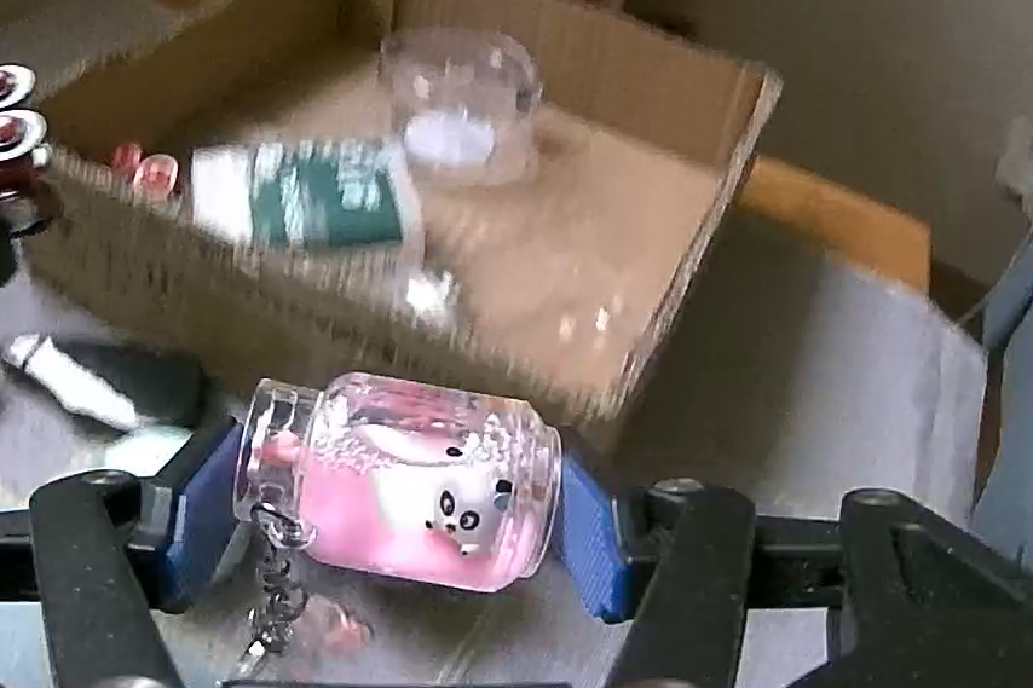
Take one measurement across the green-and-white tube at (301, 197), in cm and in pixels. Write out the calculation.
Physical size ~ 8.8 cm
Edges: (183, 197), (415, 197)
Size in pixels = 415 - 183 = 232 px
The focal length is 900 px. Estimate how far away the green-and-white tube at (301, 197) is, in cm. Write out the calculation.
Distance = focal length * physical size / size in pixels = 900 * 8.8 / 232 = 34.1 cm
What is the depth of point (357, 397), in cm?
13.5
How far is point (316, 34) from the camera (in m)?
0.50
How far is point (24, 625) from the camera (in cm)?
25.1
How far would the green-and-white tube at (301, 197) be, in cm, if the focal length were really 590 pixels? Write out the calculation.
Distance = focal length * physical size / size in pixels = 590 * 8.8 / 232 = 22.4 cm
